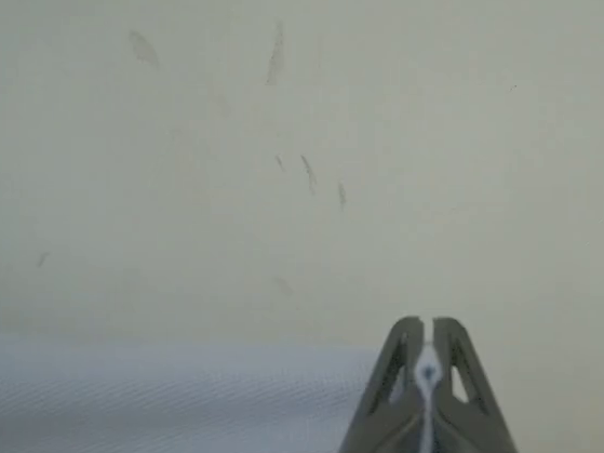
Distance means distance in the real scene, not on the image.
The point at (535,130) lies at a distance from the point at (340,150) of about 9.5 cm.
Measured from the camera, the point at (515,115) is 24.2 cm away.
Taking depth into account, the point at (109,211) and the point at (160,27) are 10.5 cm apart.
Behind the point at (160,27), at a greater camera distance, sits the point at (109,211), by 5.5 cm.
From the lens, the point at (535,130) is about 24.3 cm away.
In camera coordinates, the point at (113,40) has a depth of 26.8 cm.
